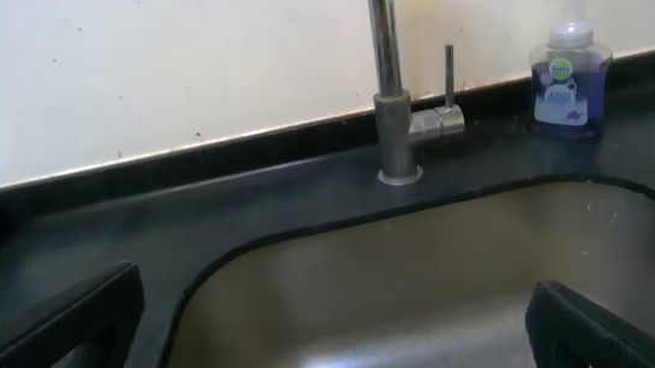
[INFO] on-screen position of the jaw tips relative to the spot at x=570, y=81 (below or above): below
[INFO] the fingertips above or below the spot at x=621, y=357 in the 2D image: above
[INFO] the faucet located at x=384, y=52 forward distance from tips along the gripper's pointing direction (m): 0.304
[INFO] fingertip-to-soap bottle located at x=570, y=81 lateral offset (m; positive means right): 0.253
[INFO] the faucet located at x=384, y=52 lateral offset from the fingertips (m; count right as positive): 0.041
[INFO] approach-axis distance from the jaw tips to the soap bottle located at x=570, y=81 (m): 0.352
